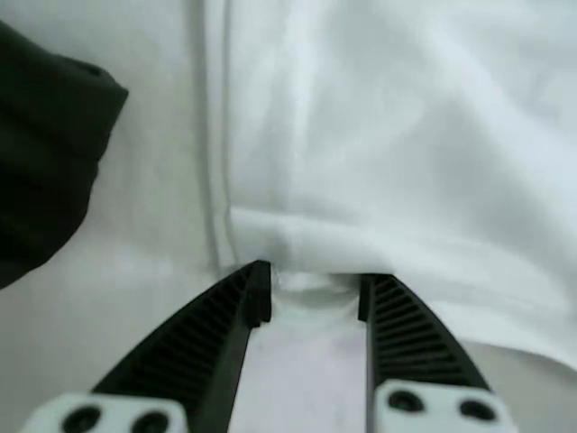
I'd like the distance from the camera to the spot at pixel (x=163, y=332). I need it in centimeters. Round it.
9 cm
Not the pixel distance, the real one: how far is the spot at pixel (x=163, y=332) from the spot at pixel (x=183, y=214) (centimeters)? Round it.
4 cm
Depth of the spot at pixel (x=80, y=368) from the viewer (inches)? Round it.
6 in
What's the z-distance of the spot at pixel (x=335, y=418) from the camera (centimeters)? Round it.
15 cm
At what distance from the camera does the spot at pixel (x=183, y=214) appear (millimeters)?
119 mm
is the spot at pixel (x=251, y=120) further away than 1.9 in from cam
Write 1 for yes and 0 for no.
1
